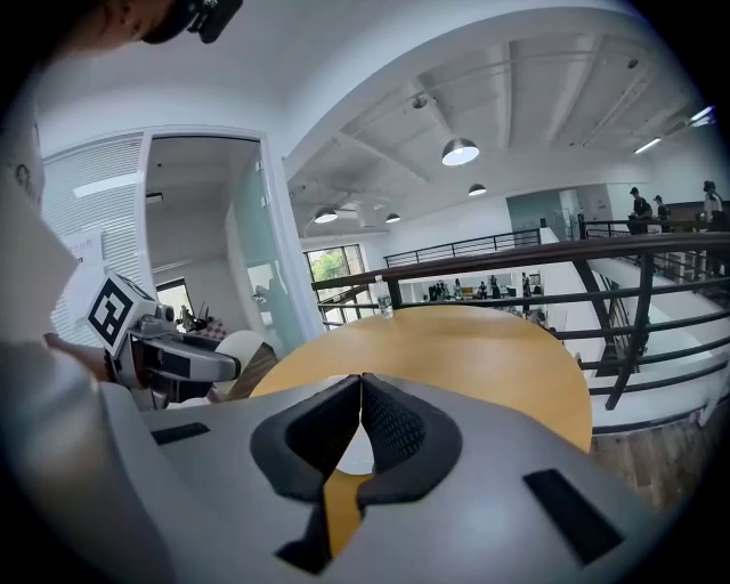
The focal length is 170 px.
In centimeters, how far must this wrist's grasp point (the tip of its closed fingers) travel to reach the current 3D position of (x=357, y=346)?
59.2

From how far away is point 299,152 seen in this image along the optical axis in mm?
1245

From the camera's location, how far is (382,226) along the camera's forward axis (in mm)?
6385

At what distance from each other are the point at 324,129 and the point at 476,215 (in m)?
5.759

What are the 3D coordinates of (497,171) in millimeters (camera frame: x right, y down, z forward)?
(4106, -3543, 3927)

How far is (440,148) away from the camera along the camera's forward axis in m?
3.539

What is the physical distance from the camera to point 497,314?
0.578 m

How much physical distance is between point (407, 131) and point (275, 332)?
14.546ft

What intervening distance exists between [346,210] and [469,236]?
4234 mm

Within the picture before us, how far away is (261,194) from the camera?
1.238 meters

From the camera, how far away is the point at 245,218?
1.557 m

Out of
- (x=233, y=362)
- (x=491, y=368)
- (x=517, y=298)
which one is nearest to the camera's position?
(x=233, y=362)

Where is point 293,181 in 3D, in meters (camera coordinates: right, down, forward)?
(-1.675, -2.460, 3.524)

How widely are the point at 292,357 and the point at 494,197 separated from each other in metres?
6.671

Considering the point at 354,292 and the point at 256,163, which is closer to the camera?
the point at 256,163

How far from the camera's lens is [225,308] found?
9.827 ft

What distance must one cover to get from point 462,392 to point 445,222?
644.2cm

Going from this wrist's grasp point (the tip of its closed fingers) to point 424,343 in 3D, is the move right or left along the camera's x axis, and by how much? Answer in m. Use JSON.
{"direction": "right", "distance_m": 0.212}

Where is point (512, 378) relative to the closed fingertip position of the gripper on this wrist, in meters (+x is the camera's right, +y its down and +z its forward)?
(0.343, 0.156, 0.185)

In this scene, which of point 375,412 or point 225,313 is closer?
point 375,412

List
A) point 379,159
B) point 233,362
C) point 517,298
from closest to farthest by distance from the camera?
1. point 233,362
2. point 517,298
3. point 379,159

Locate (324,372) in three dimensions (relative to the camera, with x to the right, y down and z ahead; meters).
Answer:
(-0.135, 0.289, 0.534)

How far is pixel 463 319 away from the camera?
0.629 meters

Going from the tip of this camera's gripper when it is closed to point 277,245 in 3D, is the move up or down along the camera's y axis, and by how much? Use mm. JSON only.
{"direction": "up", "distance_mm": 375}

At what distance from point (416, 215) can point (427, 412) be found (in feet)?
22.318

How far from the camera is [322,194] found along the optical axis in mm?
4347

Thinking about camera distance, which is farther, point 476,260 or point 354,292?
point 354,292
